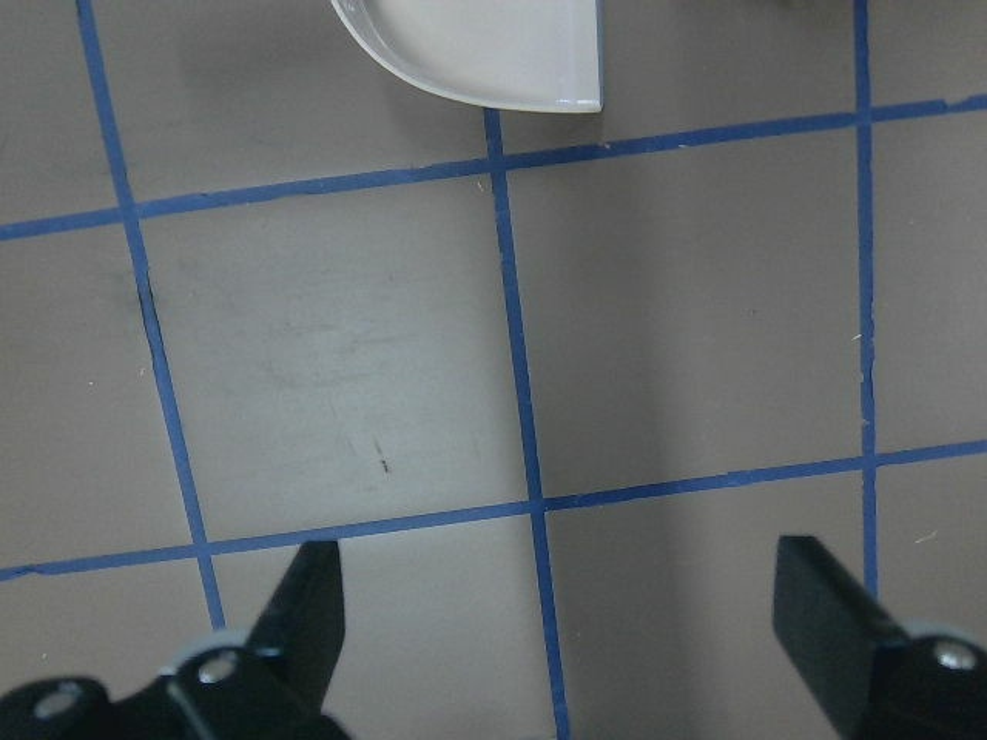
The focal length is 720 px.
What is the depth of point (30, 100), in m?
0.444
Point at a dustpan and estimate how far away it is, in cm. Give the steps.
Pixel: (480, 48)
Endpoints: (370, 57), (602, 57)
Span in pixels = 602 - 370 = 232 px
True span ≈ 14.4 cm
Depth = focal length * true span / span in pixels = 720 * 14.4 / 232 = 44.7 cm
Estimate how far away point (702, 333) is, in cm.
48.9
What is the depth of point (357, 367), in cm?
48.7
